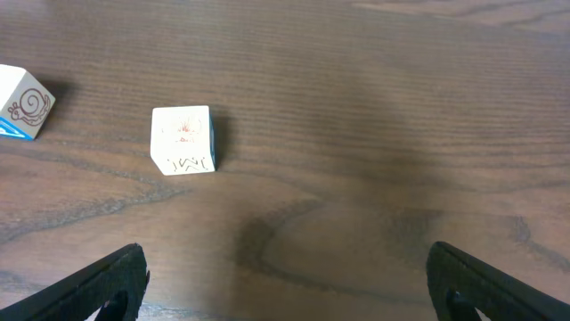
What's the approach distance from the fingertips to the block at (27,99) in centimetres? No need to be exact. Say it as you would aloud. nine centimetres
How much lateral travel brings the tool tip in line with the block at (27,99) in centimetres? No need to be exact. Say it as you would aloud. fourteen centimetres to the left
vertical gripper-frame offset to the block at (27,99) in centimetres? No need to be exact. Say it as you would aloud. four centimetres up
